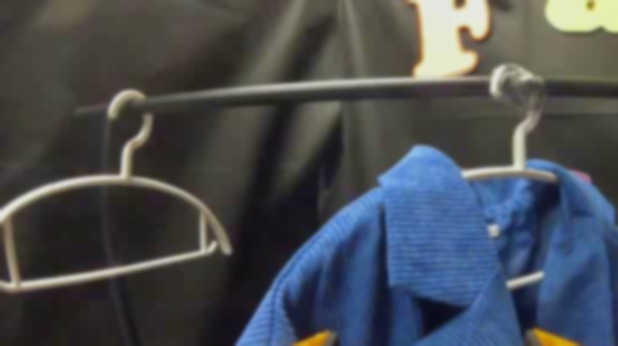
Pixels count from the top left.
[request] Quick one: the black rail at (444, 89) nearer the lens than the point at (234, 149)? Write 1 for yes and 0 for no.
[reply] 1
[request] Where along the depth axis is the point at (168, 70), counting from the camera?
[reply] 67.7 cm
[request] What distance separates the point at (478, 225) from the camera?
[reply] 17.5 cm
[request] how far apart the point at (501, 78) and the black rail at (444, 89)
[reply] 4.4 cm
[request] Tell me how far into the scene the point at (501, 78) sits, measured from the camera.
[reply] 23.4 cm
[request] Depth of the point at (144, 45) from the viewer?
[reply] 62.9 cm
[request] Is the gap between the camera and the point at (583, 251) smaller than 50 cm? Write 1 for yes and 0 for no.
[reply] 1
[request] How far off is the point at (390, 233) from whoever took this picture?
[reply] 17.0 cm
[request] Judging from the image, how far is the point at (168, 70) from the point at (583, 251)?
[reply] 71.8 cm
